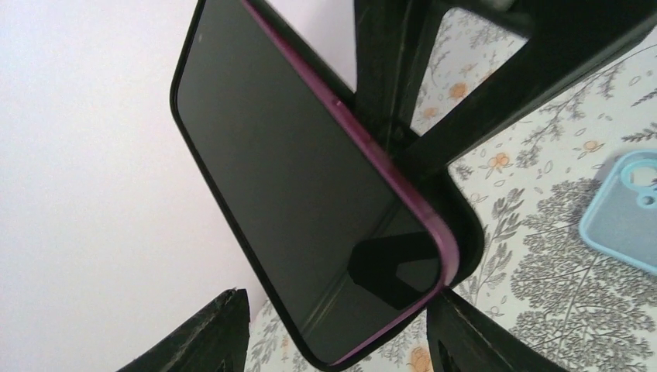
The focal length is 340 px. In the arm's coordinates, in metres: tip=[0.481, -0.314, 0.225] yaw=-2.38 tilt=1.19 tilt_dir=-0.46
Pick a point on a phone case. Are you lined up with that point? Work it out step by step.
Phone case: at (619, 220)
Where the gripper would land, going straight down: (369, 317)
Error right in the image: about 0.079 m
Error up in the image: about 0.085 m
Image right, in the arm's axes = (cos(yaw), sin(yaw)) = (cos(-2.38), sin(-2.38)) = (-0.724, -0.690)
Image up, in the arm's axes = (-sin(yaw), cos(yaw)) = (0.690, -0.724)
Move = error right * image right + error up * image up = 0.079 * (-0.724, -0.690) + 0.085 * (0.690, -0.724) = (0.001, -0.116) m
Goal = tip + move = (0.481, -0.314) + (0.001, -0.116) = (0.482, -0.430) m
Length of the move = sqrt(0.001^2 + (-0.116)^2) = 0.116 m
Lined up (within 0.02 m)? 0.116 >= 0.02, so no
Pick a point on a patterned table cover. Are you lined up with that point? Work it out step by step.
Patterned table cover: at (571, 300)
Where the gripper would land, going straight down: (369, 317)
Error right in the image: about 0.033 m
Error up in the image: about 0.042 m
Image right, in the arm's axes = (cos(yaw), sin(yaw)) = (cos(-2.38), sin(-2.38)) = (-0.724, -0.690)
Image up, in the arm's axes = (-sin(yaw), cos(yaw)) = (0.690, -0.724)
Move = error right * image right + error up * image up = 0.033 * (-0.724, -0.690) + 0.042 * (0.690, -0.724) = (0.005, -0.053) m
Goal = tip + move = (0.481, -0.314) + (0.005, -0.053) = (0.486, -0.367) m
Length of the move = sqrt(0.005^2 + (-0.053)^2) = 0.053 m
Lined up (within 0.02 m)? 0.053 >= 0.02, so no
